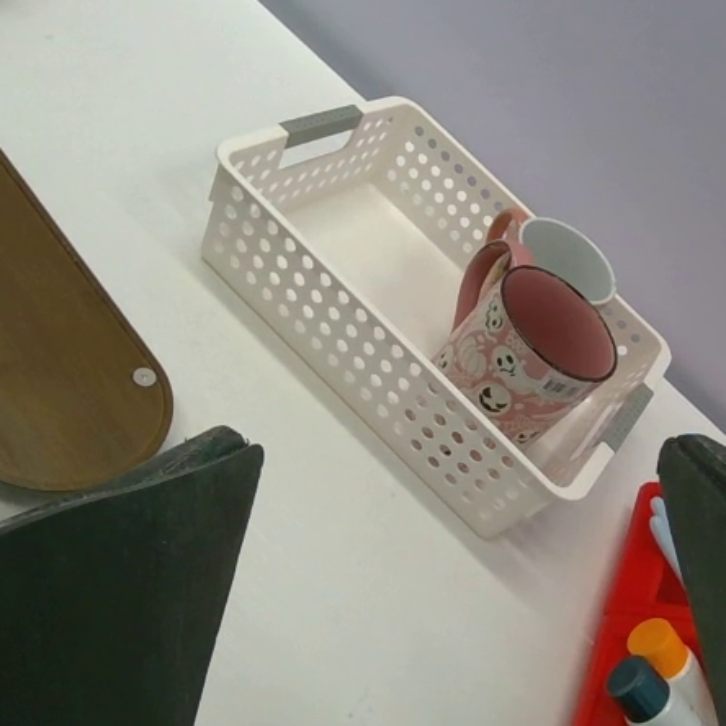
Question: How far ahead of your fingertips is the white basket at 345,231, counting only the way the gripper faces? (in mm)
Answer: 348 mm

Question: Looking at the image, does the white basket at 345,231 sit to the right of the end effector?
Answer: no

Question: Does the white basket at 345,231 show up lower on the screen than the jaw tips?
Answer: no

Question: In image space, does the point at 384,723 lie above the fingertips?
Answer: no

